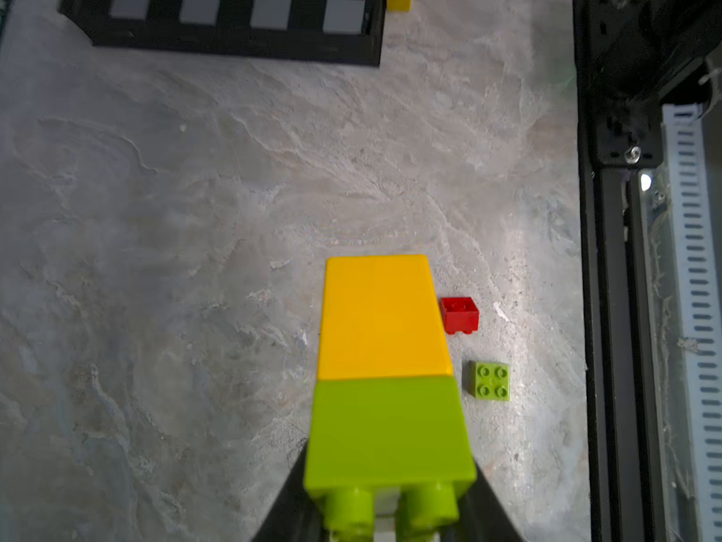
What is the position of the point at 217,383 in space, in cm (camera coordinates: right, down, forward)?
(-14.6, 10.8, 32.2)

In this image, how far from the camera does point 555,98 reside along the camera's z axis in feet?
1.101

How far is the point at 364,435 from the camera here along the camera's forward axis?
0.060 metres

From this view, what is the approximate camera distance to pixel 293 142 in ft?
1.175

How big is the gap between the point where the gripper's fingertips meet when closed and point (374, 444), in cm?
4.1

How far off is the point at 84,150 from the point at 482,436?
0.534 meters

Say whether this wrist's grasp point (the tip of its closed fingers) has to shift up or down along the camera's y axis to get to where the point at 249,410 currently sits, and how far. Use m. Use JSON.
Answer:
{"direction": "down", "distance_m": 0.080}

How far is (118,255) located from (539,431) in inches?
18.76

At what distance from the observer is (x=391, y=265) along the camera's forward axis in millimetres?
92

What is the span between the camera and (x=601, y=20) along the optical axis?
33.4 cm

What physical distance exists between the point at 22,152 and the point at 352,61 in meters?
0.401

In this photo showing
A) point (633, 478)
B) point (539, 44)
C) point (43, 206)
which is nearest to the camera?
point (633, 478)

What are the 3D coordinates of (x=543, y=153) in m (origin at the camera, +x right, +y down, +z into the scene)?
(0.204, -0.122, 0.327)

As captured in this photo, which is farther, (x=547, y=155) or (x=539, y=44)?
(x=539, y=44)

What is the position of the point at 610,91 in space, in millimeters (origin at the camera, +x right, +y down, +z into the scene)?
(270, -182, 313)

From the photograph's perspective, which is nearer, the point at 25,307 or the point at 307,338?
the point at 307,338

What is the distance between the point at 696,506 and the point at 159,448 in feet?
1.692

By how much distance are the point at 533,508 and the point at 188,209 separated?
1.502 feet

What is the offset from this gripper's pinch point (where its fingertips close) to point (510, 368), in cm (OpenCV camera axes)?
(14.4, 4.1, 20.1)

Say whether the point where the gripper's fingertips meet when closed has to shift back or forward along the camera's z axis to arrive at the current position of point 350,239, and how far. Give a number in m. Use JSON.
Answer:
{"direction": "forward", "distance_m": 0.238}

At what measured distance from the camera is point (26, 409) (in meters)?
0.337

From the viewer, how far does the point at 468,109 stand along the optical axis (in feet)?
1.128

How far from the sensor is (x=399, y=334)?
7.5cm

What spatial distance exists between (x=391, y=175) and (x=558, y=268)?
20.2cm

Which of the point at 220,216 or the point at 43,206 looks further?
the point at 43,206

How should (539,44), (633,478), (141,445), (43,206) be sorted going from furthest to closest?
(43,206), (539,44), (141,445), (633,478)

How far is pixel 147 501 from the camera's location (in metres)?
0.310
